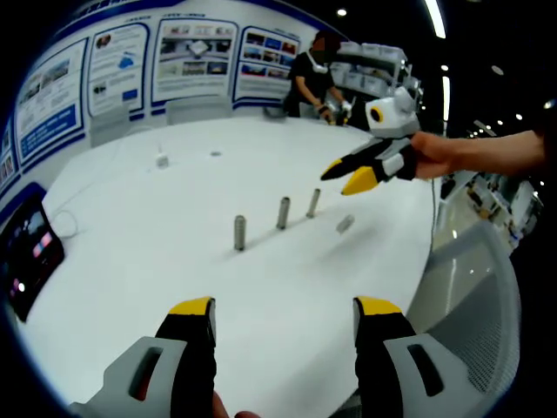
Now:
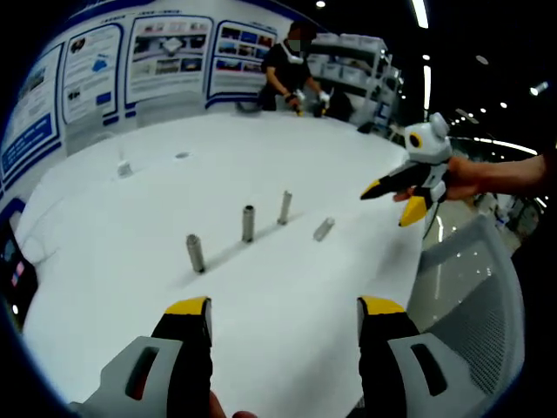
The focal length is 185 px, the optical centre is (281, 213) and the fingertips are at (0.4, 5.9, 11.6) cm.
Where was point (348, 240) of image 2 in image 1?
[365, 235]
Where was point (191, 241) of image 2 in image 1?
[238, 220]
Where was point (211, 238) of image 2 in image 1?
[248, 224]
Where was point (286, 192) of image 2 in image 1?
[316, 189]
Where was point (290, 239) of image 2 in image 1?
[316, 232]
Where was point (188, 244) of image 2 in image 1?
[235, 222]
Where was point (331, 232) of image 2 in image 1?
[351, 228]
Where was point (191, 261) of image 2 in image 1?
[234, 239]
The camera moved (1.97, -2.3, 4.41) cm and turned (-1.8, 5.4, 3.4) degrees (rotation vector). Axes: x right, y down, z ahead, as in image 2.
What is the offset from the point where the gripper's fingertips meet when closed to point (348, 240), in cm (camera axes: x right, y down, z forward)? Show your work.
Same point in image 1: (365, 235)
Lens distortion: small
Without the rotation = (365, 235) rotated by (1.8, -5.4, -3.4) degrees = (346, 224)
Shift in y = 224 - 240 = -16 px
Pixels from centre = 224 - 213 = 11 px
Depth = (focal length * move down - pixels from centre * move ahead) / shift = (185 * (-2.3) - 11 * 4.41) / (-16) = (-425.5 - 48.51) / (-16) = -474.01 / (-16) = 29.6 cm
Right of the camera: about 11.3 cm
Down from the camera: about 4.6 cm
Offset = (right, down, depth) - fingertips = (11.3, 4.6, 29.6) - (0.4, 5.9, 11.6) = (10.9, -1.3, 18.0) cm
Would closing now pinch that exact spot? no
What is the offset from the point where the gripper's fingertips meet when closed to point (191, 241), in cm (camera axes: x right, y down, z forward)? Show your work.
Same point in image 1: (238, 220)
Lens distortion: too large to triangulate
Estimated depth: about 17.1 cm
Right of the camera: about -9.2 cm
Down from the camera: about 2.9 cm
Offset = (right, down, depth) - fingertips = (-9.2, 2.9, 17.1) - (0.4, 5.9, 11.6) = (-9.6, -3.0, 5.5) cm
Would closing now pinch that exact spot? no
